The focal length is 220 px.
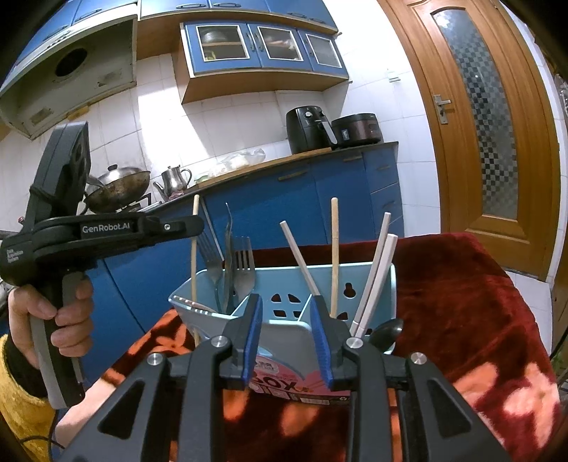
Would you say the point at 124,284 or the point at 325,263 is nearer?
the point at 325,263

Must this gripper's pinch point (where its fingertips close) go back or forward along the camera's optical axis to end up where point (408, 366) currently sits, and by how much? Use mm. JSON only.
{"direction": "back", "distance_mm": 66}

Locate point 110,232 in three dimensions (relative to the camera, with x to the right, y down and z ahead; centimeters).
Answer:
(-10.3, -0.8, 9.7)

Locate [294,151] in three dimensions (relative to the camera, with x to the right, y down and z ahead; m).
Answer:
(0.053, -0.550, 1.180)

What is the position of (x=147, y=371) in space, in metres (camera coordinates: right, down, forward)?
(-0.050, 0.045, 0.057)

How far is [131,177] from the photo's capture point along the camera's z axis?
627 mm

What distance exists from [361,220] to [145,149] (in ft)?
4.011

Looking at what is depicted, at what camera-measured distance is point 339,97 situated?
1.324 metres

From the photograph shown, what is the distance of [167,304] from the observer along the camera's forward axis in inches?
25.15

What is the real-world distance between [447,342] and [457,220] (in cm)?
129.4

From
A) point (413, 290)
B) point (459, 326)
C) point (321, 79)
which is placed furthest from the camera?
point (321, 79)

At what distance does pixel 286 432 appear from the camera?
133mm

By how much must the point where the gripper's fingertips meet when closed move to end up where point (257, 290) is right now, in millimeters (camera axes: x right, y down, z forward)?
(-27, 4, 69)

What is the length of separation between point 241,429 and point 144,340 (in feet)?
0.851

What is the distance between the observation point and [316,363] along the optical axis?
124 millimetres

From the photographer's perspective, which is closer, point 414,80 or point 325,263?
point 325,263

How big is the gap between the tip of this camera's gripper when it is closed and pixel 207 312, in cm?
6.1

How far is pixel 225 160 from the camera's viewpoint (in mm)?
913

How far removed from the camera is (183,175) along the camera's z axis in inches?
38.09

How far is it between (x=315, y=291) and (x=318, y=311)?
0.065 metres

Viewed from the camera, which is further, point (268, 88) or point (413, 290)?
point (268, 88)

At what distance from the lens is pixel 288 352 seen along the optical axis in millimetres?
126

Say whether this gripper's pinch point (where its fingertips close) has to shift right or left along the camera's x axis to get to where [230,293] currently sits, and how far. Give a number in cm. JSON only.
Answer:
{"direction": "left", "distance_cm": 5.3}

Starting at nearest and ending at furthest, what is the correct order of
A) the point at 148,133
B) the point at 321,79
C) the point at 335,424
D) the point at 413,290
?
the point at 335,424
the point at 413,290
the point at 148,133
the point at 321,79

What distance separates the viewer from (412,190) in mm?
1248

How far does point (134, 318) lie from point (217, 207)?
48.0cm

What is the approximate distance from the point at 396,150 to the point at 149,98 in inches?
60.90
